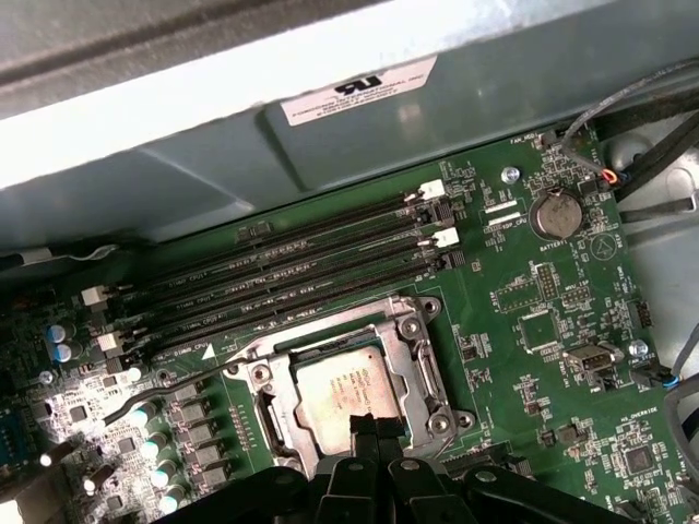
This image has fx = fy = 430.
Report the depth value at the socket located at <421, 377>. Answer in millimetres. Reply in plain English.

The socket located at <421, 377> appears at a camera distance of 193 millimeters.

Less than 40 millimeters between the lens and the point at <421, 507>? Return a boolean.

False

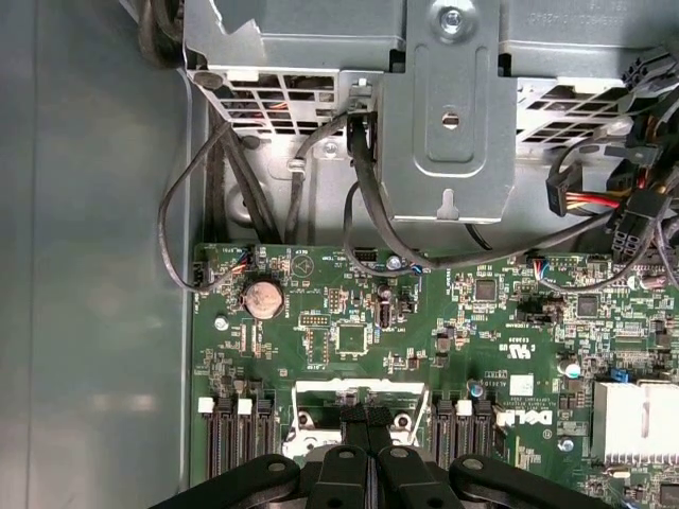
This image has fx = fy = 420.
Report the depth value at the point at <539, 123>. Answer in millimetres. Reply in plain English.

The point at <539, 123> appears at a camera distance of 204 millimeters.

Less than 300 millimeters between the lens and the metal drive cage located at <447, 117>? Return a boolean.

True

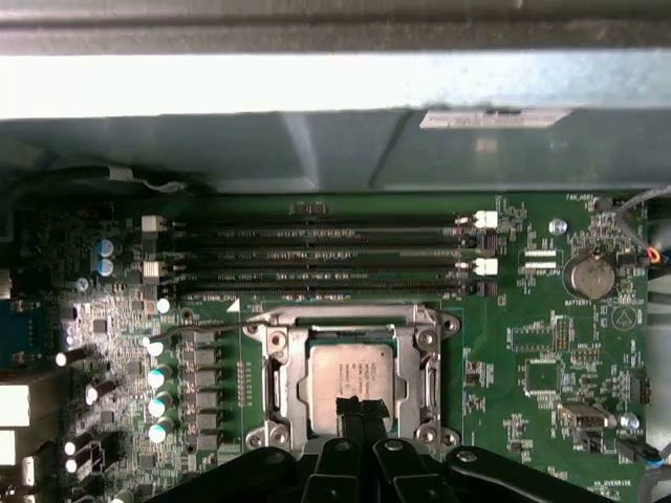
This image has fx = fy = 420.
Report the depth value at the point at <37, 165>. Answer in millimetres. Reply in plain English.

The point at <37, 165> appears at a camera distance of 135 millimeters.

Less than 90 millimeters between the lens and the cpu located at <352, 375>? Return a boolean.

False

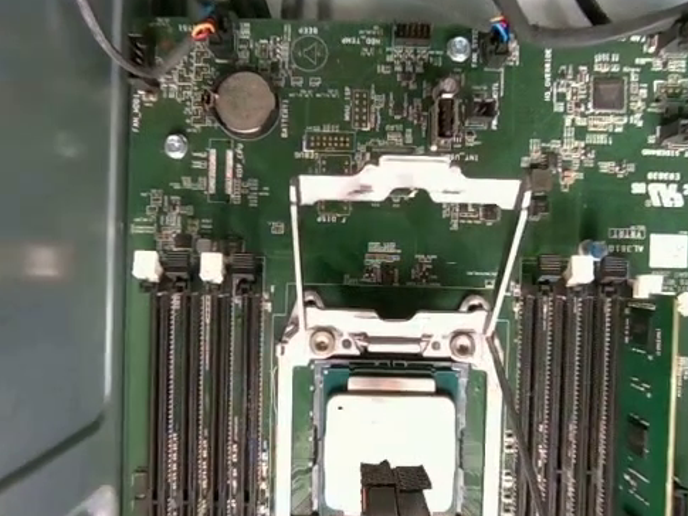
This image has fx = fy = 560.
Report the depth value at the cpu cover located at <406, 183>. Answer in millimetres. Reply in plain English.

The cpu cover located at <406, 183> appears at a camera distance of 140 millimeters.

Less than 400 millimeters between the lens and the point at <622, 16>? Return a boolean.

True

